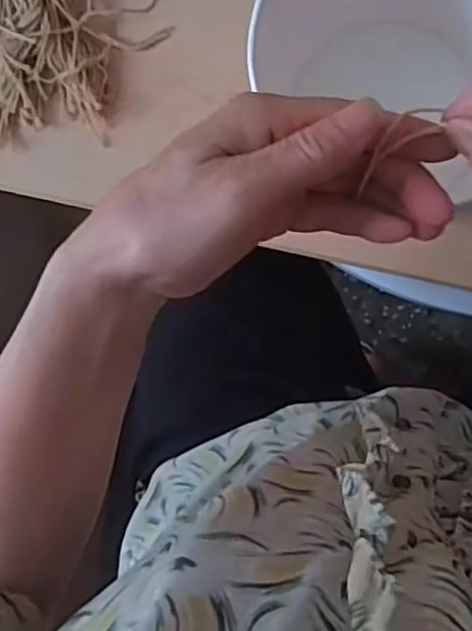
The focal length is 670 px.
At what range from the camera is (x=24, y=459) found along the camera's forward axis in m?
0.319

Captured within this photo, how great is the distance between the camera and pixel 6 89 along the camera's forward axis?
18.25 inches

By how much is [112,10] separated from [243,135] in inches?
10.78

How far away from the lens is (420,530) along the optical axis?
13.57 inches

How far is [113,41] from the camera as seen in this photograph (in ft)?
1.532

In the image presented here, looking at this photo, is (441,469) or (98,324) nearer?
(98,324)

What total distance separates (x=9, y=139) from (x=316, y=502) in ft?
1.057

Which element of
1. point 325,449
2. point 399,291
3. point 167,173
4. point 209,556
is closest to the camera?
point 167,173

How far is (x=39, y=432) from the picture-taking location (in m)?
0.314

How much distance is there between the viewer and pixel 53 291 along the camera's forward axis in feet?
0.924

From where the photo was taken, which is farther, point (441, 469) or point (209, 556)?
point (441, 469)

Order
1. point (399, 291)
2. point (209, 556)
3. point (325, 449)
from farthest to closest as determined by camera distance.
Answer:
point (399, 291), point (325, 449), point (209, 556)

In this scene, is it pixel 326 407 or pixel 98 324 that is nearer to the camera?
pixel 98 324

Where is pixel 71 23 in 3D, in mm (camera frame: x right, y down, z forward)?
(-112, -201, 458)

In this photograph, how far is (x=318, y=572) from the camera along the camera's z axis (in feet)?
0.898

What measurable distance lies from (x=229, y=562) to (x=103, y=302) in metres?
0.117

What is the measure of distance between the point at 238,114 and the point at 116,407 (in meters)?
0.163

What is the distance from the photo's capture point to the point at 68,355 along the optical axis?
0.980ft

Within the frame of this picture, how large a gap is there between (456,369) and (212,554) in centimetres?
85.9

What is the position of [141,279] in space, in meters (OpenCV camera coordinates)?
(-0.038, -0.015, 0.275)

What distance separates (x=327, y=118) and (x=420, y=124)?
4.7cm

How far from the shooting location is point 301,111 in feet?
0.851

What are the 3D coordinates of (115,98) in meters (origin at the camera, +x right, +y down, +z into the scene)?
(-0.083, -0.152, 0.466)
